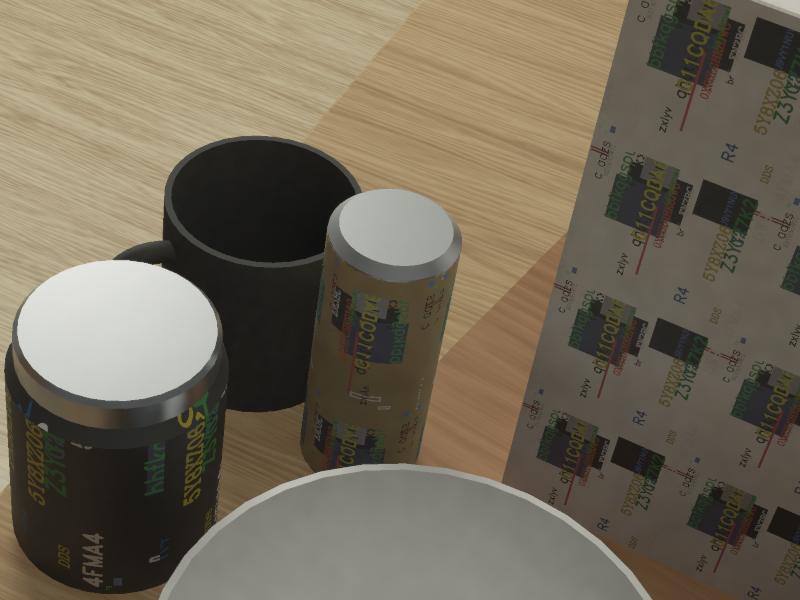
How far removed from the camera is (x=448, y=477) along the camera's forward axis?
25.24 inches

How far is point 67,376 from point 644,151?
221mm

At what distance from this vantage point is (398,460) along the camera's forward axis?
71.5 cm

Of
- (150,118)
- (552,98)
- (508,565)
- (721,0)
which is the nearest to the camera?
(721,0)

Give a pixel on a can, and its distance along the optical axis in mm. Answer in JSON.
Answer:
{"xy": [378, 329], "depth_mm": 653}

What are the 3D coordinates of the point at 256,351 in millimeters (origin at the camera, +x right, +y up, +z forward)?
(-62, -22, 725)

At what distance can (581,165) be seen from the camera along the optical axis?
35.89 inches

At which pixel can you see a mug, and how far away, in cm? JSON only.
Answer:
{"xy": [256, 223], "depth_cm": 78.5}

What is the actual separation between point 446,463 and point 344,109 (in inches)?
10.04

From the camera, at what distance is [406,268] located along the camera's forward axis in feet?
2.086

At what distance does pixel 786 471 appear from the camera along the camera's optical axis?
65.5cm

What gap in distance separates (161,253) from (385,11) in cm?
144.8

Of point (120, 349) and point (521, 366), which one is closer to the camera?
point (120, 349)

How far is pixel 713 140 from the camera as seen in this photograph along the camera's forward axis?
22.75 inches

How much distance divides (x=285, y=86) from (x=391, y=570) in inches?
53.90

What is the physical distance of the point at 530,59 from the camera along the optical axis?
97.7 cm

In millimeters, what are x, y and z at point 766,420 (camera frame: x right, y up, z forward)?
(141, -46, 644)

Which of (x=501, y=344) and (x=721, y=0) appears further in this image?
(x=501, y=344)

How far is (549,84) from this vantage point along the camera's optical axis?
0.962 meters
